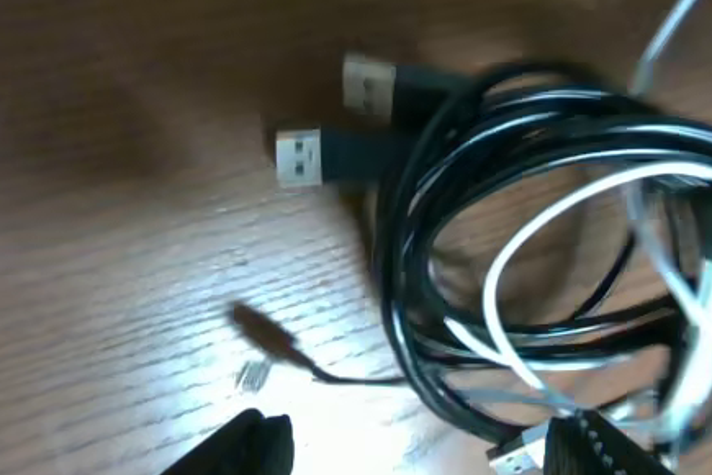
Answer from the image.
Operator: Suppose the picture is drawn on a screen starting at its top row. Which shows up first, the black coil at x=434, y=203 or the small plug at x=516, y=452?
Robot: the black coil
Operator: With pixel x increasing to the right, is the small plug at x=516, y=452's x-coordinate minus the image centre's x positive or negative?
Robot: positive
